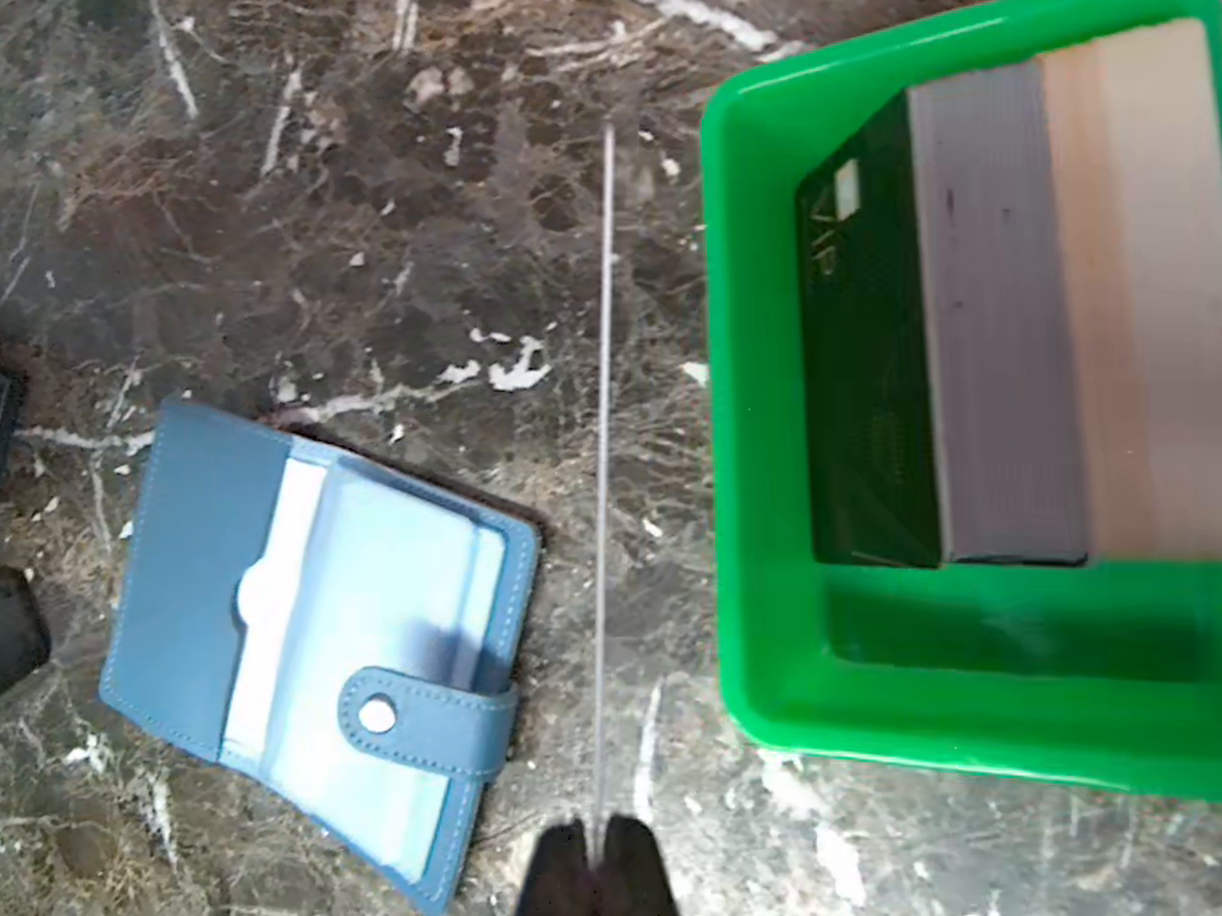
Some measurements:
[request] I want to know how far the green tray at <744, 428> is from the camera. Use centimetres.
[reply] About 18.9 centimetres.
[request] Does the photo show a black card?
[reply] yep
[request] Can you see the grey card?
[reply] yep
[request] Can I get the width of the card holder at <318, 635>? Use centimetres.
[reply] Around 10.3 centimetres across.
